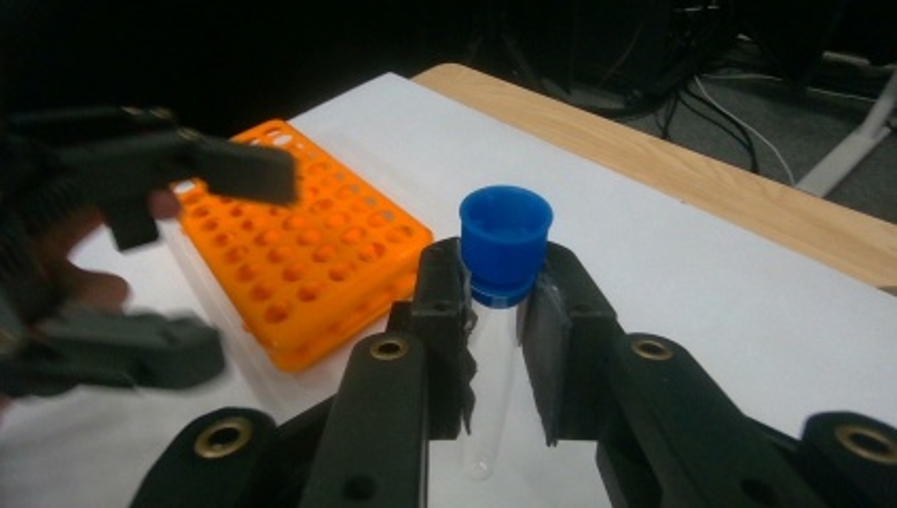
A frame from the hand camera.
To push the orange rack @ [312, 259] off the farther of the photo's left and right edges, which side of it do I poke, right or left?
Left.
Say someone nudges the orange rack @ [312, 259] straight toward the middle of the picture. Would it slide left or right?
Right.
